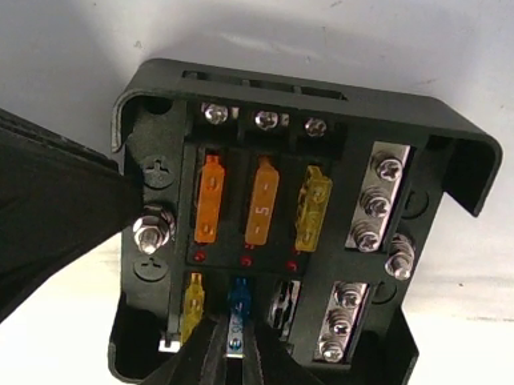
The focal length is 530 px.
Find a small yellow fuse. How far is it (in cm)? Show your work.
Location: (314, 193)
Opposite edges: (300, 251), (320, 171)
Span in the image = √((320 - 300)² + (251 - 171)²) = 82 px
Physical span ≈ 2.1 cm
Distance = focal length · physical span / span in the image = 530 · 2.1 / 82 = 13.6 cm
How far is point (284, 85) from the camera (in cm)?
13.1
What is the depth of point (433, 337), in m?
0.193
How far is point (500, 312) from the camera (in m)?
0.187
